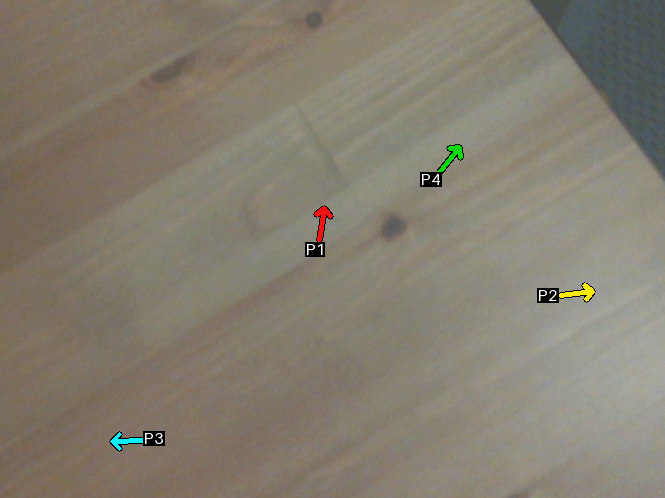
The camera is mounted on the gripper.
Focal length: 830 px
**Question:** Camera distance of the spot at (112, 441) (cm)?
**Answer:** 34 centimetres or so.

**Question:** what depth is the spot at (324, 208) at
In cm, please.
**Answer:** Maybe 37 centimetres.

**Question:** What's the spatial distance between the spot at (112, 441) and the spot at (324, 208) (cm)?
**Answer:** roughly 13 centimetres

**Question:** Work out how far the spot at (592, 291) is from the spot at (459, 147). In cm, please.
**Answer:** I get 8 centimetres.

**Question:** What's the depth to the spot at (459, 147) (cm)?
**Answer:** About 37 centimetres.

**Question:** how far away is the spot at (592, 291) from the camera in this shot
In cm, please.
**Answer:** 35 centimetres from the camera.

